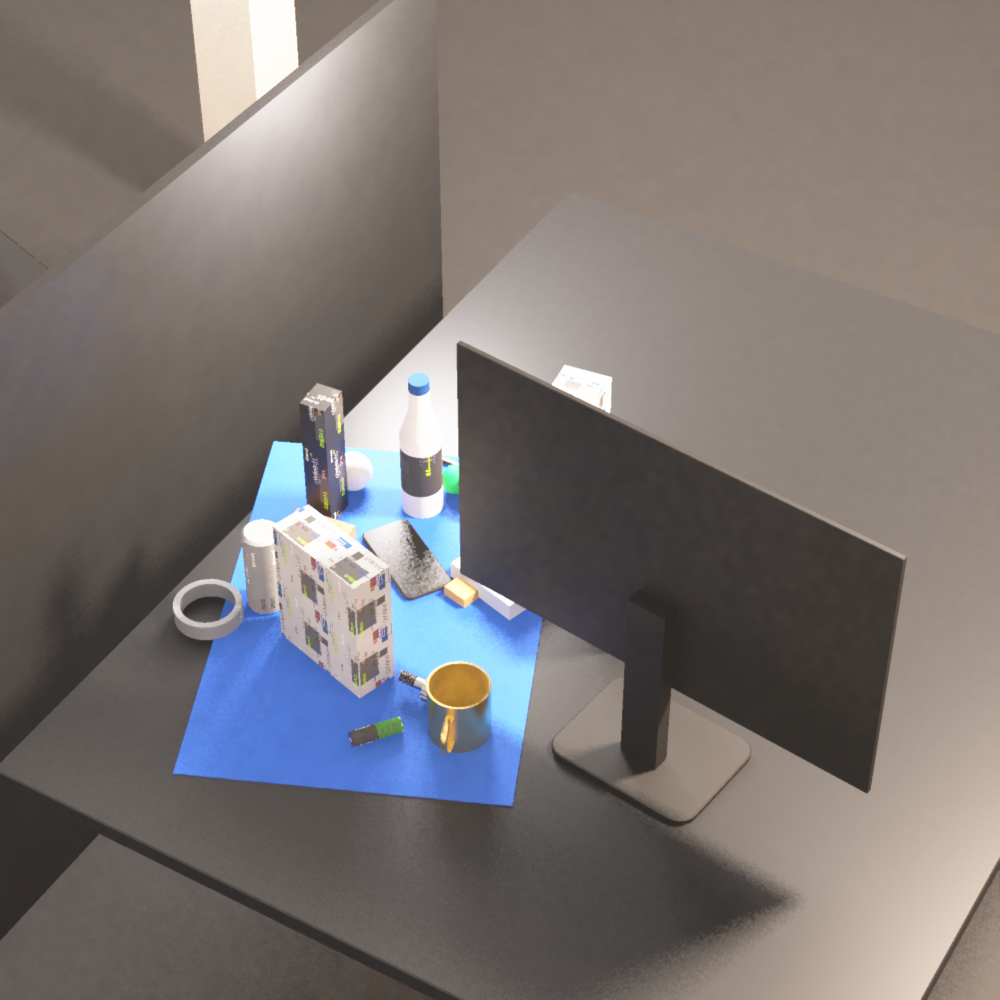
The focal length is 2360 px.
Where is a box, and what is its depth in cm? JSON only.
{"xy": [334, 600], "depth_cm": 303.2}
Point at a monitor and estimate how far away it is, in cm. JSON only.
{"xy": [673, 592], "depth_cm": 283.1}
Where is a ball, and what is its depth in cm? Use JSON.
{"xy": [357, 471], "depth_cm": 338.0}
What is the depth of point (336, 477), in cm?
332.6
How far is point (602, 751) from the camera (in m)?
3.031
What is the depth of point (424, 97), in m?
3.990
